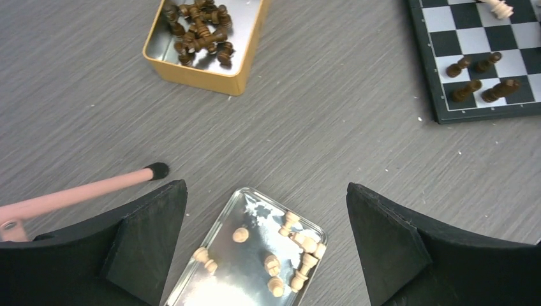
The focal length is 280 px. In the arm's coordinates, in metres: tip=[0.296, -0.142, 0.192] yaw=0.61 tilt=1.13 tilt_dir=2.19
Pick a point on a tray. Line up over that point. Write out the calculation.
Tray: pixel (233, 286)
Going straight down, the gripper lands at: (269, 208)
Offset right in the image ≈ -0.039 m
Offset up in the image ≈ -0.084 m
Image right, in the arm's axes = (cos(yaw), sin(yaw)) = (cos(0.61), sin(0.61)) = (0.820, 0.573)
Image up, in the arm's axes = (-sin(yaw), cos(yaw)) = (-0.573, 0.820)
Move = offset right × image right + offset up × image up = -0.039 × (0.820, 0.573) + (-0.084) × (-0.573, 0.820) = (0.016, -0.091) m
Target = tip + move = (0.296, -0.142) + (0.016, -0.091) = (0.312, -0.233) m
Distance to move = √(0.016² + (-0.091)²) = 0.092 m
Lined up already (within 0.02 m)? 0.092 ≥ 0.02, so no
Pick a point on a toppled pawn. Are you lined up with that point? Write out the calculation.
Toppled pawn: pixel (453, 70)
Going straight down, the gripper lands at: (269, 208)
Offset right in the image ≈ 0.221 m
Offset up in the image ≈ 0.161 m
Image right, in the arm's axes = (cos(yaw), sin(yaw)) = (cos(0.61), sin(0.61)) = (0.820, 0.573)
Image up, in the arm's axes = (-sin(yaw), cos(yaw)) = (-0.573, 0.820)
Move = offset right × image right + offset up × image up = 0.221 × (0.820, 0.573) + 0.161 × (-0.573, 0.820) = (0.089, 0.259) m
Target = tip + move = (0.296, -0.142) + (0.089, 0.259) = (0.385, 0.117) m
Distance to move = √(0.089² + 0.259²) = 0.274 m
Lined up (within 0.02 m)? 0.274 ≥ 0.02, so no
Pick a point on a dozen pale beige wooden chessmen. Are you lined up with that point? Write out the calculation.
Dozen pale beige wooden chessmen: pixel (200, 255)
Going straight down, the gripper lands at: (269, 208)
Offset right in the image ≈ -0.074 m
Offset up in the image ≈ -0.050 m
Image right, in the arm's axes = (cos(yaw), sin(yaw)) = (cos(0.61), sin(0.61)) = (0.820, 0.573)
Image up, in the arm's axes = (-sin(yaw), cos(yaw)) = (-0.573, 0.820)
Move = offset right × image right + offset up × image up = -0.074 × (0.820, 0.573) + (-0.050) × (-0.573, 0.820) = (-0.032, -0.083) m
Target = tip + move = (0.296, -0.142) + (-0.032, -0.083) = (0.264, -0.225) m
Distance to move = √((-0.032)² + (-0.083)²) = 0.089 m
Lined up (within 0.02 m)? 0.089 ≥ 0.02, so no
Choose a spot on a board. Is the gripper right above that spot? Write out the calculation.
Board: pixel (459, 30)
Going straight down, the gripper lands at: (269, 208)
Offset right in the image ≈ 0.242 m
Offset up in the image ≈ 0.222 m
Image right, in the arm's axes = (cos(yaw), sin(yaw)) = (cos(0.61), sin(0.61)) = (0.820, 0.573)
Image up, in the arm's axes = (-sin(yaw), cos(yaw)) = (-0.573, 0.820)
Move = offset right × image right + offset up × image up = 0.242 × (0.820, 0.573) + 0.222 × (-0.573, 0.820) = (0.071, 0.321) m
Target = tip + move = (0.296, -0.142) + (0.071, 0.321) = (0.367, 0.179) m
Distance to move = √(0.071² + 0.321²) = 0.329 m
Lined up (within 0.02 m)? 0.329 ≥ 0.02, so no
